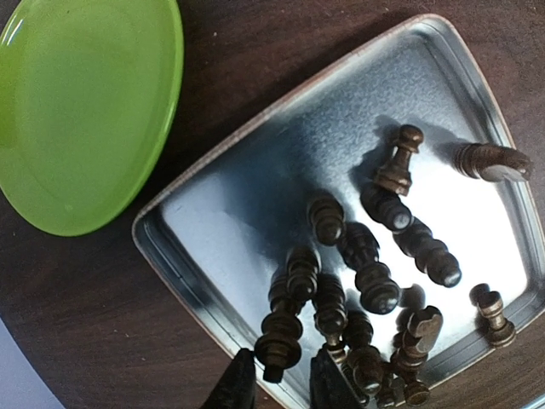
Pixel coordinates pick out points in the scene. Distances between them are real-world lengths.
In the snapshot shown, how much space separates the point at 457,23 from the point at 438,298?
0.444 feet

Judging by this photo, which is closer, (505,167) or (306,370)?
(505,167)

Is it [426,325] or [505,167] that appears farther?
[426,325]

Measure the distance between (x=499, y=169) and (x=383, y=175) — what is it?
0.045 meters

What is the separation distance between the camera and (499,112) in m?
0.092

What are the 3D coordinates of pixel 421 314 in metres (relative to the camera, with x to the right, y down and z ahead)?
(0.064, 0.047, 0.115)

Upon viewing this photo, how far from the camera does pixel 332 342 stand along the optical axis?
12.4 cm

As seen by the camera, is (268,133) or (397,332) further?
(397,332)

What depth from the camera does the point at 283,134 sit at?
0.115m

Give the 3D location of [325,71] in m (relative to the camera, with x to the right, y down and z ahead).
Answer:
(0.017, -0.053, 0.098)

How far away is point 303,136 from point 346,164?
0.021 metres

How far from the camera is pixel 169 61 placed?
0.323ft

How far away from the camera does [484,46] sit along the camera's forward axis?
96 mm

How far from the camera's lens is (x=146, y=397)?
0.555 ft

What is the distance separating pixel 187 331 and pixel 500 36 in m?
0.228

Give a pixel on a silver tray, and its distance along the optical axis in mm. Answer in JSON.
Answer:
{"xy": [247, 183], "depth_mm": 122}

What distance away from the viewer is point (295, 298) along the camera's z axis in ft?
0.343

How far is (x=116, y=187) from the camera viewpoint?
0.117 meters
